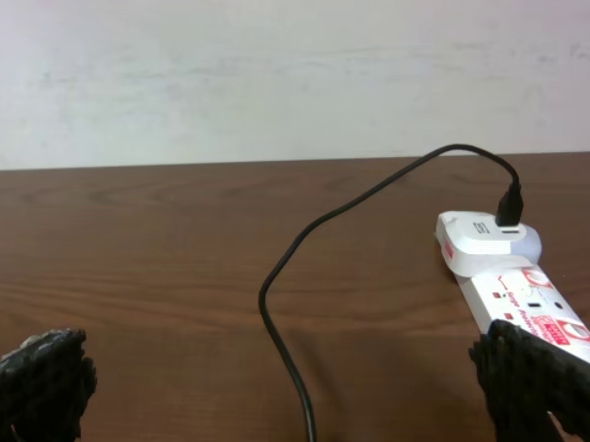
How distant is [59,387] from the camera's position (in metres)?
0.079

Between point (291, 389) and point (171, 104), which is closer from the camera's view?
point (291, 389)

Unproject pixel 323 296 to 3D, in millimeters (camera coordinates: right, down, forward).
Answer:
(25, 66, 354)

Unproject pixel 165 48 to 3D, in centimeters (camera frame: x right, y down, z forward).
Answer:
(-17.9, -23.9, 53.8)

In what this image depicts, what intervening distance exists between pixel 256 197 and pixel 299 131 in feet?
0.455

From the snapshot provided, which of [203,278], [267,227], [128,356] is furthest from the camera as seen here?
[267,227]

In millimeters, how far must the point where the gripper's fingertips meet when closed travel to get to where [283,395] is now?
198

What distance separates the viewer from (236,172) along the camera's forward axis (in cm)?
59.0

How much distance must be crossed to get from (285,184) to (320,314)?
24.9 cm

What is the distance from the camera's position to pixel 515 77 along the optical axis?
0.547 metres

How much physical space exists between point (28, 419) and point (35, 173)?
2.322 feet

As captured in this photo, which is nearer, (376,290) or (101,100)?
(376,290)

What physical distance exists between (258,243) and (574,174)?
0.406 meters

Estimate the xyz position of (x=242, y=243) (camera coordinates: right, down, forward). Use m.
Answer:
(-0.057, 0.025, 0.431)

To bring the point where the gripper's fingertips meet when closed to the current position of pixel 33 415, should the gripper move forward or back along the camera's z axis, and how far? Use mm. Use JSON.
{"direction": "back", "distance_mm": 23}

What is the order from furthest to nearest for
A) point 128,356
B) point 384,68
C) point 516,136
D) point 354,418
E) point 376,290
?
point 516,136 > point 384,68 > point 376,290 > point 128,356 > point 354,418

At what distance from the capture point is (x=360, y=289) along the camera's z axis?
1.182ft

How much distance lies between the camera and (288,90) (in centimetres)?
56.5

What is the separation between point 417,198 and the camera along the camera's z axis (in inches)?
19.23

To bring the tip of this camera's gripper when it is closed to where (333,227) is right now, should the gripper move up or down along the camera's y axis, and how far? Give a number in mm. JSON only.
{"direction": "up", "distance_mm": 27}

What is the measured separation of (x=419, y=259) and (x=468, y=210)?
114 mm

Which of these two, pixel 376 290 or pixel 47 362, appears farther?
pixel 376 290

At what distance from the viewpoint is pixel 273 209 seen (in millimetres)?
489

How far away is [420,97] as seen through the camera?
1.853 ft

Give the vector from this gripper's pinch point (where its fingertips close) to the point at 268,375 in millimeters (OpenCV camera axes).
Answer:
(-14, 77, 193)

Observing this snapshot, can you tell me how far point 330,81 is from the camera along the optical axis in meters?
0.558

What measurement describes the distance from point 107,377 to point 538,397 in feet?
0.979
